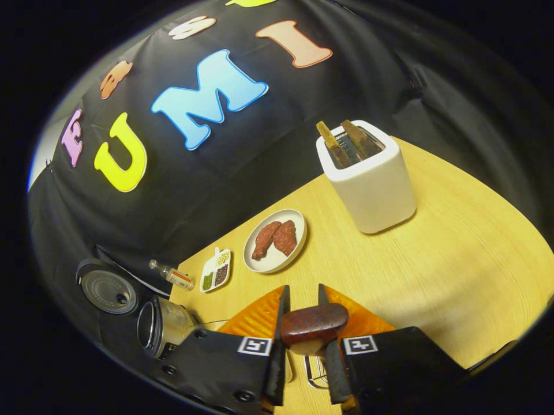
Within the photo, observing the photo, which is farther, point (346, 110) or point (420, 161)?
point (346, 110)

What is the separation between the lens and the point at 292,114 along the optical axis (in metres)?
0.537

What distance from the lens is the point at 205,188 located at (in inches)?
26.27

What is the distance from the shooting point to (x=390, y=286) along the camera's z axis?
0.214 metres

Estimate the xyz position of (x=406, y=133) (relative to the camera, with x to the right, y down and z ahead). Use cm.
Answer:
(47.7, -32.9, 52.8)

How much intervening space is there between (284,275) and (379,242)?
0.209m

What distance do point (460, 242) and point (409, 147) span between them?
0.340 meters

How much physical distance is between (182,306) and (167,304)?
0.127 m

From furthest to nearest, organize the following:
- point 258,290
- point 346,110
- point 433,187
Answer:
point 346,110, point 258,290, point 433,187

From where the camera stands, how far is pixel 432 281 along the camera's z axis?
6.73 inches

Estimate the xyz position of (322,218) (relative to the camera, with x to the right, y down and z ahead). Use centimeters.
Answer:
(10.7, 2.9, 43.1)

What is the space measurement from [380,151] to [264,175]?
47.2cm

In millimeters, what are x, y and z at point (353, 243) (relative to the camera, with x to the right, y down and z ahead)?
(141, 76, 320)

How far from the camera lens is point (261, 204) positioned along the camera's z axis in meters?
0.712

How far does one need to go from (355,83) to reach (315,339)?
28.96 inches

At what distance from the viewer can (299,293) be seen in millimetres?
314

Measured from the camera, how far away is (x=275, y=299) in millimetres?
116

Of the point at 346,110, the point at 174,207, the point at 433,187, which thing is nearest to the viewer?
the point at 433,187

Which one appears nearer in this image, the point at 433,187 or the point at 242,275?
the point at 433,187

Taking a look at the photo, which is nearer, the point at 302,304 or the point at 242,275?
the point at 302,304

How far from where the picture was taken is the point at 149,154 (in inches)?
22.34

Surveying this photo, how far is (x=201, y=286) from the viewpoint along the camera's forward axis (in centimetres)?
53.5

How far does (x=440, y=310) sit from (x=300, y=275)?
267 millimetres
